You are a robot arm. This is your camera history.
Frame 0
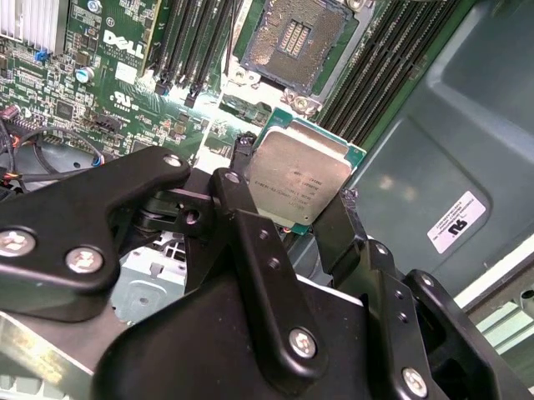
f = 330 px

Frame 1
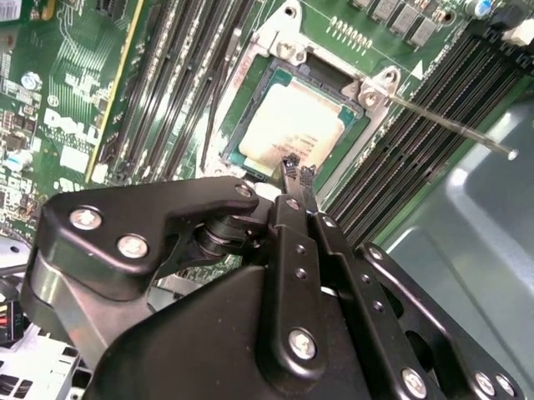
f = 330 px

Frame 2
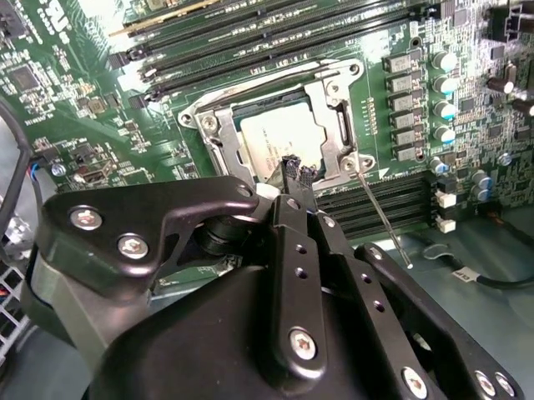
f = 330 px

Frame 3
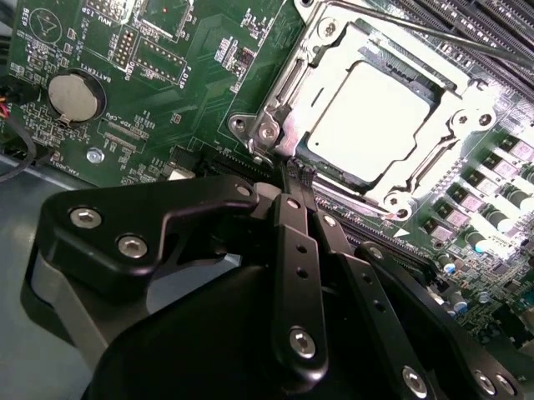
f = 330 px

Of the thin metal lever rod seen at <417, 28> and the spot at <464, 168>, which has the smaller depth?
The thin metal lever rod seen at <417, 28>.
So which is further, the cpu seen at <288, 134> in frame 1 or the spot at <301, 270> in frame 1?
The cpu seen at <288, 134> in frame 1.
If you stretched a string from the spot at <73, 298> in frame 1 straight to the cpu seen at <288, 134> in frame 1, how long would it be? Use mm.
121 mm.
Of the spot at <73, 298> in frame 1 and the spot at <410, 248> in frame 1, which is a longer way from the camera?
The spot at <410, 248> in frame 1.
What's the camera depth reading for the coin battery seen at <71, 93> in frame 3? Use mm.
136 mm.
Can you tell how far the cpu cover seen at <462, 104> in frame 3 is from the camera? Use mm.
139 mm.
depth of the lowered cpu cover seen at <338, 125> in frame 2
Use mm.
182 mm.
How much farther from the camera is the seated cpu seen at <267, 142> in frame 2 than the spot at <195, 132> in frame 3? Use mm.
34 mm.
